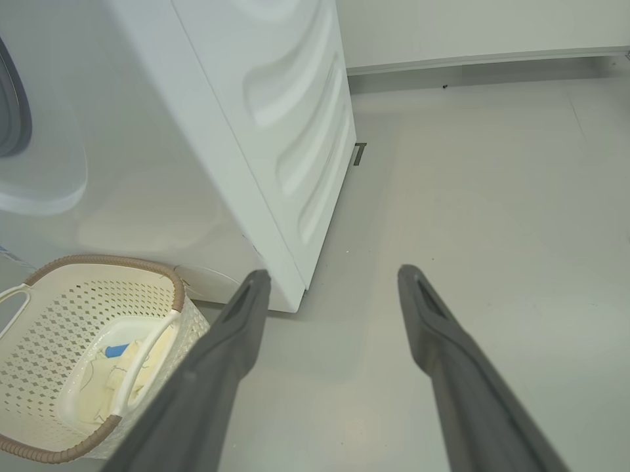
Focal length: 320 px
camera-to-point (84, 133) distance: 27.3 centimeters.
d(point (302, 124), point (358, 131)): 36.2 centimeters.
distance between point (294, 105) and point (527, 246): 40.6 centimeters.
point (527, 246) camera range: 48.0 centimeters.
